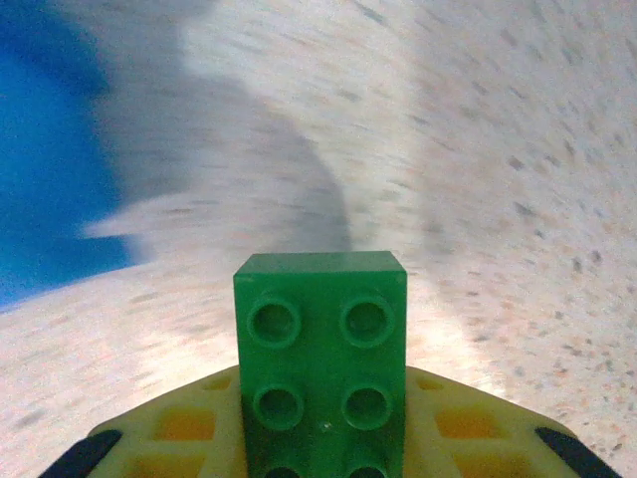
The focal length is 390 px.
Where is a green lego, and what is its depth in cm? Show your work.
Location: (321, 318)
Edge pixels: (240, 364), (405, 364)
Size in pixels = 405 - 240 = 165 px
Actual size ≈ 3.2 cm
Depth = focal length · actual size / size in pixels = 390 · 3.2 / 165 = 7.6 cm
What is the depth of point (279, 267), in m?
0.078
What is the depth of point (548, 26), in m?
0.124
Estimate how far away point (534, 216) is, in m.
0.128
